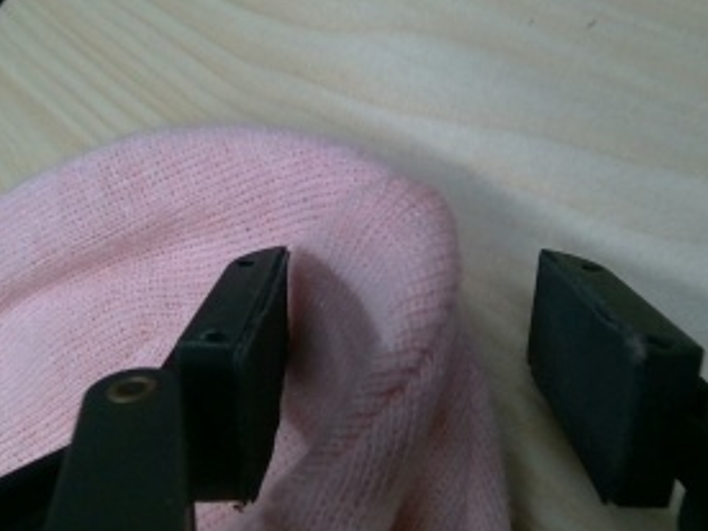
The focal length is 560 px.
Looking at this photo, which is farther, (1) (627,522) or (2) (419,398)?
(1) (627,522)

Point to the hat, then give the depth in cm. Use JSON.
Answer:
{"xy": [67, 275], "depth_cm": 11.2}

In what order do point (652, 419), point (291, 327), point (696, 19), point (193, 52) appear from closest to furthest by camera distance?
1. point (652, 419)
2. point (291, 327)
3. point (696, 19)
4. point (193, 52)

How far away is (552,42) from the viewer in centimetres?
13.0

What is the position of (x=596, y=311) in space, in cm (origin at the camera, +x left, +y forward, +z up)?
(-3.3, 7.5, -0.6)

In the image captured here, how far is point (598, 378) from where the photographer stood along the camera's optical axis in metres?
0.074

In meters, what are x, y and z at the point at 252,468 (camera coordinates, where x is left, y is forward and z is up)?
(0.013, 0.072, -0.026)

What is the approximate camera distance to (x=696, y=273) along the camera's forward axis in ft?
0.356

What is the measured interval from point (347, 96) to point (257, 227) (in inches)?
2.53

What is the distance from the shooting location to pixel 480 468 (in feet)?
0.268

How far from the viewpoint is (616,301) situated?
0.076 m

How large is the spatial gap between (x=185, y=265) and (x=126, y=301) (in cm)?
1.5

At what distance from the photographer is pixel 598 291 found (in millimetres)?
79

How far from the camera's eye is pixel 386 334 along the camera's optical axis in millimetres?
77

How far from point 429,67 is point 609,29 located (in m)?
0.042

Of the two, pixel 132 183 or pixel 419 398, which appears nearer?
pixel 419 398

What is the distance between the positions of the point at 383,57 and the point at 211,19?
61 millimetres

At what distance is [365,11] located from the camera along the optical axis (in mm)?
150
